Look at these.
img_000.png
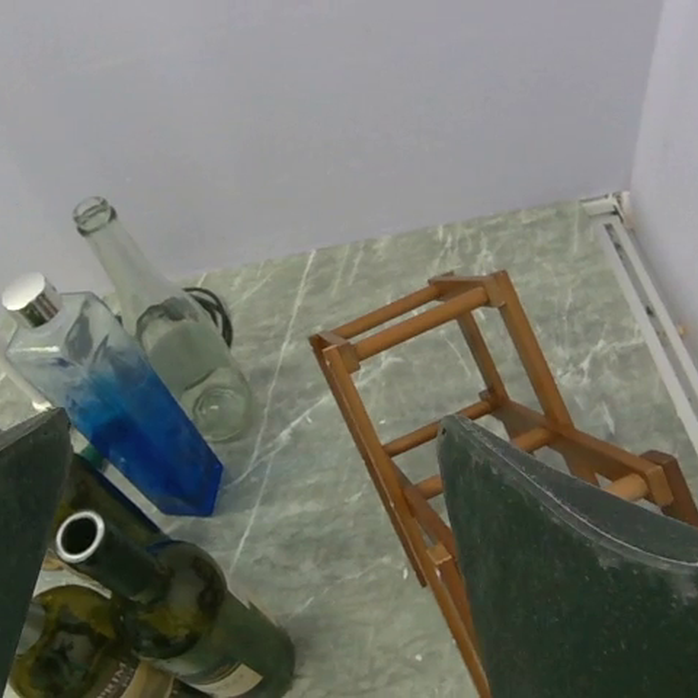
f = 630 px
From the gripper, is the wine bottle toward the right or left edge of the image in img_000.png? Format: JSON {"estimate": "left"}
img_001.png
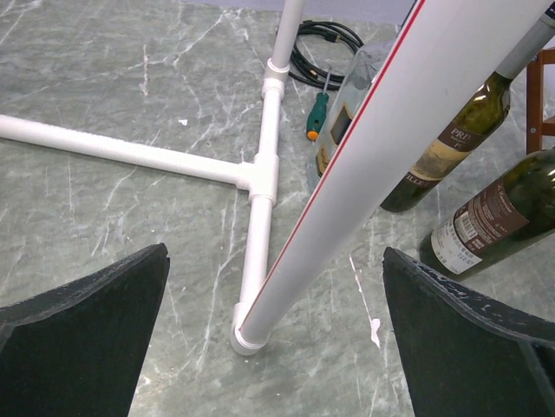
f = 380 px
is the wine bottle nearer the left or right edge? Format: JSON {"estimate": "right"}
